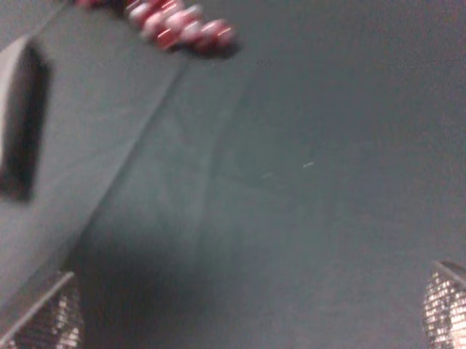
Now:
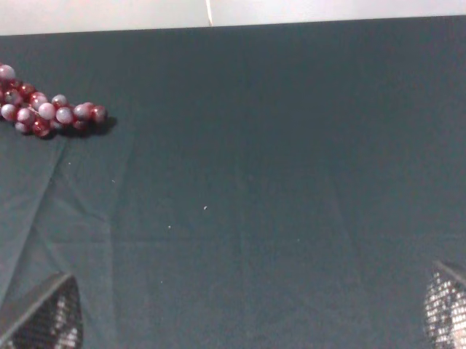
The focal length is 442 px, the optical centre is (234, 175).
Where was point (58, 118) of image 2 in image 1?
[184, 34]
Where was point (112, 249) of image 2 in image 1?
[207, 181]
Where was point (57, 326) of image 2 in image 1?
on the gripper
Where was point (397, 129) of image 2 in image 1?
out of view
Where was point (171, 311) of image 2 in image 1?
[250, 261]
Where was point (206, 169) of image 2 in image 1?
[320, 122]
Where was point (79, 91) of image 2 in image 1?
[208, 8]
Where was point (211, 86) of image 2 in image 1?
[349, 29]
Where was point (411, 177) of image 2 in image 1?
out of view
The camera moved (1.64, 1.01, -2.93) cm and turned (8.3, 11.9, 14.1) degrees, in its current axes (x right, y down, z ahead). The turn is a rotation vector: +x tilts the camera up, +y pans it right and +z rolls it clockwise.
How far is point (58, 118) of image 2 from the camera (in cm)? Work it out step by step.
Same point in image 1: (184, 34)
Lens distortion: small
With the camera's turn undone = (184, 34) rotated by (-8.3, -11.9, -14.1) degrees = (65, 124)
Disparity in x = 65 - 58 = 7 px, too small to triangulate
Estimated depth ≈ 50.5 cm
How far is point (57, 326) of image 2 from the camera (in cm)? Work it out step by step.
Same point in image 1: it moves with the camera, so can't triangulate
Estimated depth ≈ 9.9 cm
